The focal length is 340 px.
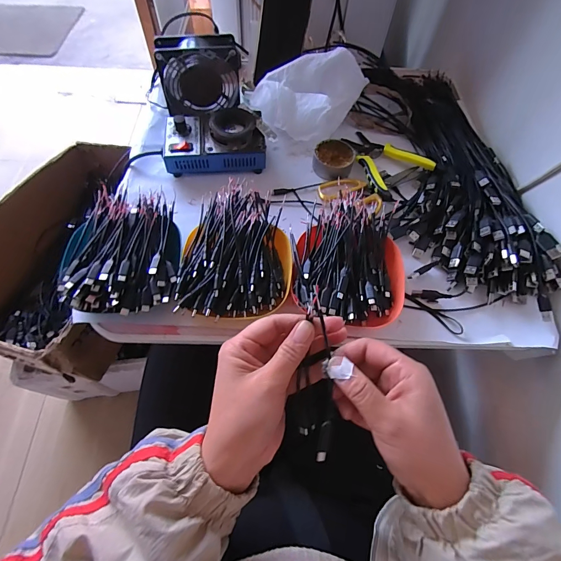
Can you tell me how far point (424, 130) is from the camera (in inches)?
22.04

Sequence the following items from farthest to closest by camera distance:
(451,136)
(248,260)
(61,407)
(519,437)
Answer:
(61,407)
(451,136)
(519,437)
(248,260)

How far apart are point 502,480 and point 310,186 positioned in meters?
0.417

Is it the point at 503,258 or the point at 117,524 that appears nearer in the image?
the point at 117,524

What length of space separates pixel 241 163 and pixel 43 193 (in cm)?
47.9

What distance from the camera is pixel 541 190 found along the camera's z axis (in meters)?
0.463

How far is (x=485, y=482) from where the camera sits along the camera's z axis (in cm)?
23.7

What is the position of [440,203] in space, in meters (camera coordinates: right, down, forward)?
(0.228, -0.110, 0.480)

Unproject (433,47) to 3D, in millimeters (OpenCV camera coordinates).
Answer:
(356, -543, 783)

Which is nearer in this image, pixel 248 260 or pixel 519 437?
pixel 248 260

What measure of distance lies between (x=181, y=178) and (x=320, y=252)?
0.837ft

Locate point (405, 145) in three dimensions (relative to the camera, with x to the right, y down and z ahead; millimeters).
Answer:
(207, -224, 557)

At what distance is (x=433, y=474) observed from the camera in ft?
0.749

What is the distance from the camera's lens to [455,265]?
0.445 m

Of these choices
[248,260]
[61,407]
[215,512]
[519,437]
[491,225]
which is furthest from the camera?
[61,407]

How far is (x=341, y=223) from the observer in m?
0.426

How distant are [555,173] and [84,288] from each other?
1.962 feet

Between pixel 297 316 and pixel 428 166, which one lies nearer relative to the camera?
pixel 297 316

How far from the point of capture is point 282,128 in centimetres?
55.3

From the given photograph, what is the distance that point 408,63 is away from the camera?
0.921 m

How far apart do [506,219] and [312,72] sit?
0.365 metres

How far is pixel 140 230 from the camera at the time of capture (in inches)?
16.41

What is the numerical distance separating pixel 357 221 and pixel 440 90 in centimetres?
38.1
